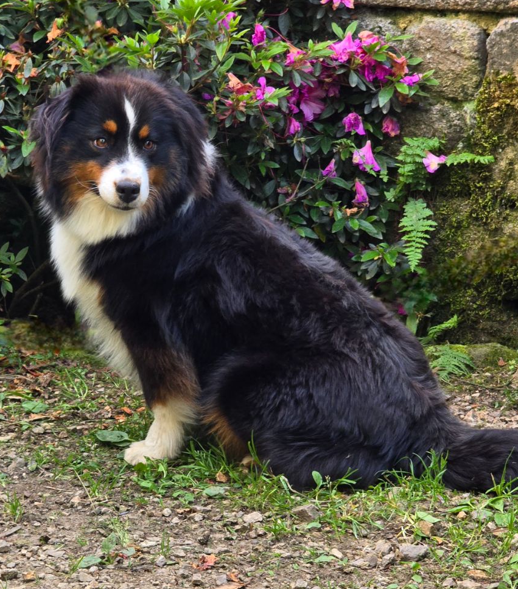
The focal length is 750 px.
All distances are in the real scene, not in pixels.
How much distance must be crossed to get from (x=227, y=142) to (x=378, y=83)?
1.11 m

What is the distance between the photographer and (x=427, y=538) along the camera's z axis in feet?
9.69

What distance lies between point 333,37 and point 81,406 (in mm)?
2963

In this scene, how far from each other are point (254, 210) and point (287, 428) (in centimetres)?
112

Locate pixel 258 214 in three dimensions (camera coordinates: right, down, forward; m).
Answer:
(0.00, -0.40, 3.78)

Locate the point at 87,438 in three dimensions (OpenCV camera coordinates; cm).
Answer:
(-90, 76, 394)

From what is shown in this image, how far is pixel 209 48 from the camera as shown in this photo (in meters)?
4.35

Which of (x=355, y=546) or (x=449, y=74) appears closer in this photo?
(x=355, y=546)

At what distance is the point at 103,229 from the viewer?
3.56 metres

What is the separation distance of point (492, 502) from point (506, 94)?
2788 mm

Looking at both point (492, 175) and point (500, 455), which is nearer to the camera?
point (500, 455)

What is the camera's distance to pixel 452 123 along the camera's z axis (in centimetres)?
501

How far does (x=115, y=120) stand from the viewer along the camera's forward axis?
335 cm

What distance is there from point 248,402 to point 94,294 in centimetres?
93

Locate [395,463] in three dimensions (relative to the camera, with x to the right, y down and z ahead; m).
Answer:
(0.62, 0.77, 3.42)

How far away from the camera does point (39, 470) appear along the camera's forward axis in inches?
141

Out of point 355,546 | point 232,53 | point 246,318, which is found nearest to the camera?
point 355,546

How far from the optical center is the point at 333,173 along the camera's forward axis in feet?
16.4

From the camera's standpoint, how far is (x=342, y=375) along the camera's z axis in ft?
11.2

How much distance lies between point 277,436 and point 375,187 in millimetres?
2341

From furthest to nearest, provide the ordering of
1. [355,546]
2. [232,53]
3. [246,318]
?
[232,53], [246,318], [355,546]

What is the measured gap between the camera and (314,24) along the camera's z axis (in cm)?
500
